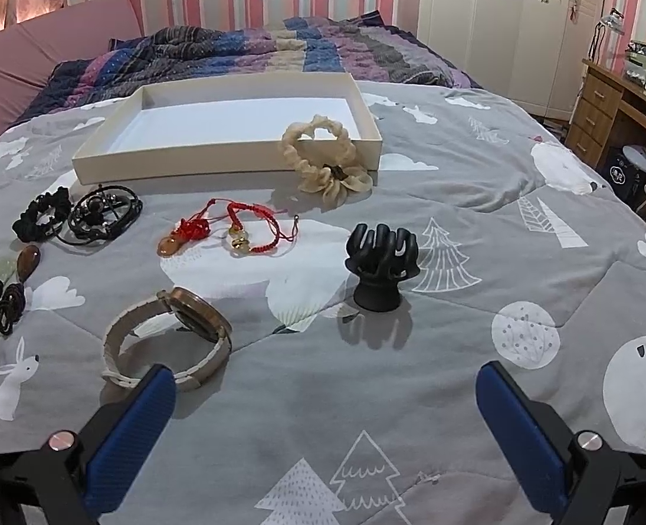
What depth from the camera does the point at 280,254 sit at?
26.5 centimetres

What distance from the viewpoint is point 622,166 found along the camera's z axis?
1.57m

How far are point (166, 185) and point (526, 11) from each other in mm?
2823

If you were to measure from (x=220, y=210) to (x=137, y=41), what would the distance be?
2.32 metres

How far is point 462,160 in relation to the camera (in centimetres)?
37.8

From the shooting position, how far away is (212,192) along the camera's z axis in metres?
0.32

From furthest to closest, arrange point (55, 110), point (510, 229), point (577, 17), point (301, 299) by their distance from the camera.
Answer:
1. point (577, 17)
2. point (55, 110)
3. point (510, 229)
4. point (301, 299)

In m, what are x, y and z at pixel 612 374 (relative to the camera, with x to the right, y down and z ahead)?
(0.204, 0.080, 0.187)

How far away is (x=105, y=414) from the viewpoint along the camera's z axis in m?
0.07

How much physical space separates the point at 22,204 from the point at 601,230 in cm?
64.1

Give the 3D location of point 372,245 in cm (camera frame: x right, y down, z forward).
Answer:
(3.0, -1.0, 21.6)

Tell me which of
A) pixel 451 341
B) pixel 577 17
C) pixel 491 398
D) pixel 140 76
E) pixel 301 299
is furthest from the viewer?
pixel 577 17

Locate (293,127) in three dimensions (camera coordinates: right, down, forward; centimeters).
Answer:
(-2.7, -12.3, 31.4)

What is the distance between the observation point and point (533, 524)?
0.12 m

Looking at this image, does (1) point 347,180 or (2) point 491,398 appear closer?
(2) point 491,398

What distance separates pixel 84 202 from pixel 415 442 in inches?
13.98

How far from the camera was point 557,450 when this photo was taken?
61 millimetres

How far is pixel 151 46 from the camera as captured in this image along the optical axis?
1573 mm

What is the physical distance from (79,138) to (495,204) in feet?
1.78

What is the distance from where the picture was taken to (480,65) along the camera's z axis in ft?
7.20

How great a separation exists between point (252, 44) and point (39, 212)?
164.6 centimetres

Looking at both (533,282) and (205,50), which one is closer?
(533,282)

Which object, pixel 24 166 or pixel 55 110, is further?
pixel 55 110
